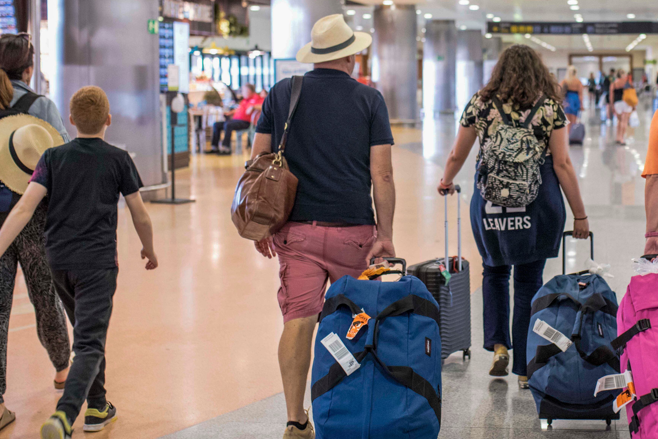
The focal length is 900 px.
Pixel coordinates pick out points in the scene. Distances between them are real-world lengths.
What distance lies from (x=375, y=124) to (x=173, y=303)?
9.32 feet

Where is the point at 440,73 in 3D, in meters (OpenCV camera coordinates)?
(4.32, -5.67, 34.75)

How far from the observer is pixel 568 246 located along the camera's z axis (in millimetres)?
7144

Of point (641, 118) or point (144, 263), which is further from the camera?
point (641, 118)

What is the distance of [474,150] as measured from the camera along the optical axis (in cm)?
1654

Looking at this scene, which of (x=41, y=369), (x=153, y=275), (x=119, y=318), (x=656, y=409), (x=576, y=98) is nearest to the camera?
(x=656, y=409)

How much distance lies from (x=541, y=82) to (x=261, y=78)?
3148 cm

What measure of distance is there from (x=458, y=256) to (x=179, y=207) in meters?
6.43

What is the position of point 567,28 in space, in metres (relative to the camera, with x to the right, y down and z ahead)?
(9.02, -7.23, 33.55)

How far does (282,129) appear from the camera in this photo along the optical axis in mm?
3115

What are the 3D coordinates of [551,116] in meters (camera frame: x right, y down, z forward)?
(0.88, -0.40, 3.49)

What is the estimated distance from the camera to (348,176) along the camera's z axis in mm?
3071

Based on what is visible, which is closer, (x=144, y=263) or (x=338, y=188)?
(x=338, y=188)

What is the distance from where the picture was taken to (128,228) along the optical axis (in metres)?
8.71

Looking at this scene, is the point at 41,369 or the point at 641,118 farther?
the point at 641,118

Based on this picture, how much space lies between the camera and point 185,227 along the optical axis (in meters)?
8.64

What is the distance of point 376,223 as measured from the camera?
3.32m

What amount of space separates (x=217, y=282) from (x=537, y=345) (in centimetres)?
333

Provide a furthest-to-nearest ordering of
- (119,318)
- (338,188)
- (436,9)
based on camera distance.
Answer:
(436,9) → (119,318) → (338,188)

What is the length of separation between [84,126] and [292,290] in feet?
3.12

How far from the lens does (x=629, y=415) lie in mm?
2777

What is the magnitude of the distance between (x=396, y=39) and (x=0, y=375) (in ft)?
80.9

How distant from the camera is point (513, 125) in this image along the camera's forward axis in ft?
11.4
